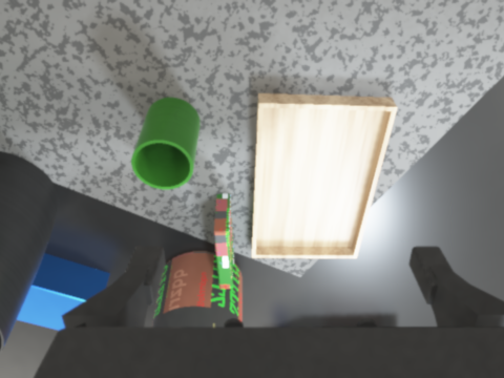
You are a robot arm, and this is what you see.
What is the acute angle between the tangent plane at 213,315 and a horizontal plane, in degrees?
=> 90
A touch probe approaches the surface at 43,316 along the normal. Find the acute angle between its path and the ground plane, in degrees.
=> 90
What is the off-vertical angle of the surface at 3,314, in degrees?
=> 0
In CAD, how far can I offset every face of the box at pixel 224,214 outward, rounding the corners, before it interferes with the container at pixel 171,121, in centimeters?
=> 5.2
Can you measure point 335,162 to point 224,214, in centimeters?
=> 9.2
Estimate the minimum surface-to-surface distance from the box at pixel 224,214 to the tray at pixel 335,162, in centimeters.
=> 1.6
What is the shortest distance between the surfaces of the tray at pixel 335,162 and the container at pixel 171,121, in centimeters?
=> 3.9
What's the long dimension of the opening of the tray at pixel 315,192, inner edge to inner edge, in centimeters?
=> 14.2
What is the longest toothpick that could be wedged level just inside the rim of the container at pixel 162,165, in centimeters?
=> 3.3
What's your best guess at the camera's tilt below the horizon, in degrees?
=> 51
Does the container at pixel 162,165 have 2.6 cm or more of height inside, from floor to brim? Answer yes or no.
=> Yes
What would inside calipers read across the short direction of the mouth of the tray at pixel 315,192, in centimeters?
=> 8.5
